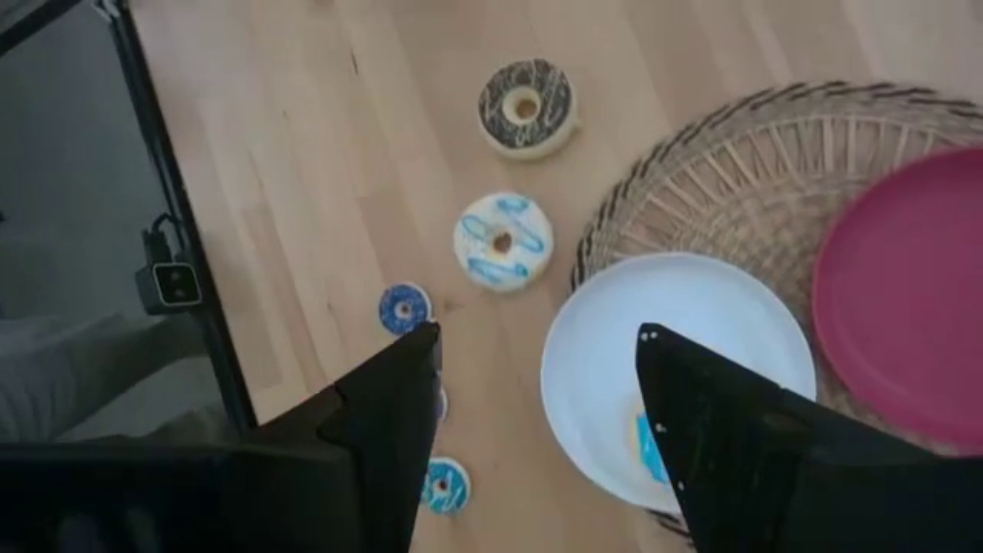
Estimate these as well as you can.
the white plate near (684, 291) left-right relation to gripper: Right
the red plate near (899, 266) distance (gripper tips): 36.8 cm
the donut near (503, 231) lateral position vs fingertips: Left 0.2 cm
sensor-to-donut near (503, 231) distance: 41.1 cm
